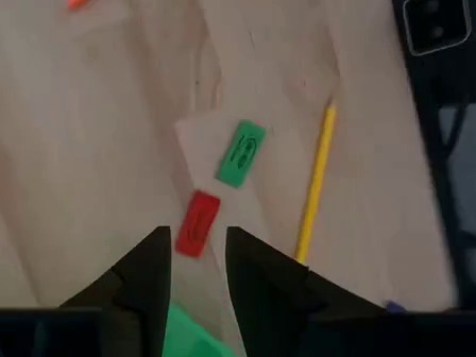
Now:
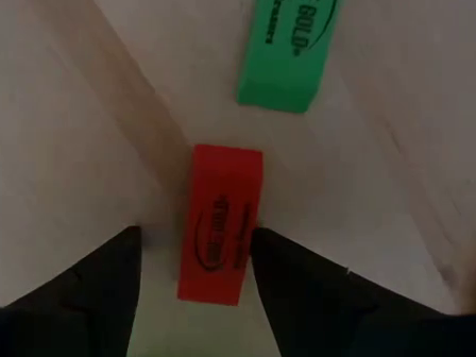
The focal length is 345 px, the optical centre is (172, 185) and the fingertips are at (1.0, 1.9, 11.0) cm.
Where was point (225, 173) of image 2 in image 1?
[208, 203]
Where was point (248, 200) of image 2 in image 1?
[213, 213]
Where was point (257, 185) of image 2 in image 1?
[217, 209]
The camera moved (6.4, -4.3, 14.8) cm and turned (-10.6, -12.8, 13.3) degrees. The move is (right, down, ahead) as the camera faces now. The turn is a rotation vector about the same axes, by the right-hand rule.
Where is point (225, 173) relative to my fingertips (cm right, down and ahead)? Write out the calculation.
Same point in image 1: (208, 203)
Lens distortion: small
Corrected for the turn = (208, 203) rotated by (10.6, 12.8, -13.3) degrees = (285, 120)
Parallax in x = 285 - 225 = 60 px
Pixels from centre = 285 - 172 = 113 px
Depth = (focal length * move right - pixels from centre * move ahead) / parallax = (345 * 6.4 - 113 * 14.8) / 60 = (2208 - 1672.4) / 60 = 535.6 / 60 = 8.9 cm
Right of the camera = (x - centre x) * depth / focal length = (225 - 172) * 8.9 / 345 = 1.4 cm
Down from the camera = (y - centre y) * depth / focal length = (173 - 185) * 8.9 / 345 = -0.3 cm
From the fingertips = (right, down, depth) - fingertips = (1.4, -0.3, 8.9) - (1.0, 1.9, 11.0) = (0.4, -2.2, -2.1) cm
Would the fingertips close on that exact spot? no
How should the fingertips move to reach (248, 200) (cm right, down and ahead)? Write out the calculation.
Same point in image 1: (213, 213)
Lens distortion: small
Corrected for the turn = (213, 213) rotated by (10.6, 12.8, -13.3) degrees = (293, 129)
Parallax in y = 129 - 200 = -71 px
Pixels from centre = 129 - 185 = -56 px
Depth = (focal length * move down - pixels from centre * move ahead) / parallax = (345 * (-4.3) - (-56) * 14.8) / (-71) = (-1483.5 - (-828.8)) / (-71) = -654.7 / (-71) = 9.2 cm
Right of the camera = (x - centre x) * depth / focal length = (248 - 172) * 9.2 / 345 = 2.0 cm
Down from the camera = (y - centre y) * depth / focal length = (200 - 185) * 9.2 / 345 = 0.4 cm
From the fingertips = (right, down, depth) - fingertips = (2.0, 0.4, 9.2) - (1.0, 1.9, 11.0) = (1.0, -1.5, -1.8) cm
Would the fingertips close on that exact spot? no
